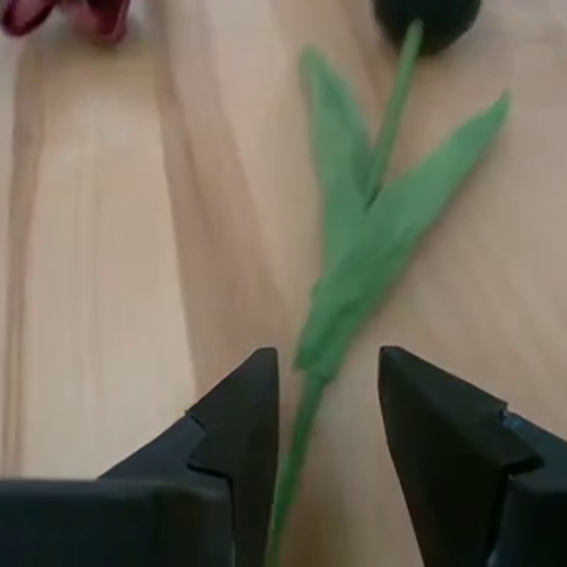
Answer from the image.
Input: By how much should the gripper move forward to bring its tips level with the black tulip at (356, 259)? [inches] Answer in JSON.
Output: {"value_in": 1.2}
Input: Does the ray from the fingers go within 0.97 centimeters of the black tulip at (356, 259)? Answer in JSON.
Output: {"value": false}
